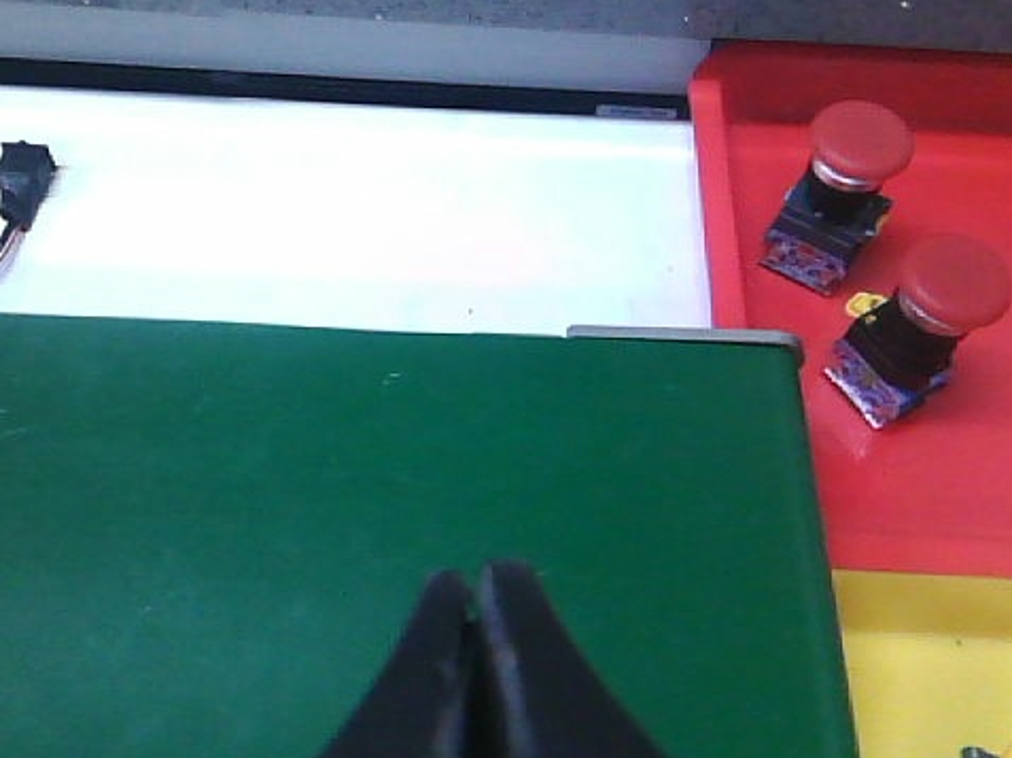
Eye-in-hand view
**Question:** Using the camera axes x right, y down, z forward, what are the x, y, z coordinates of the red button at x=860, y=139 in inches?
**Answer:** 5.6, -3.2, 15.2

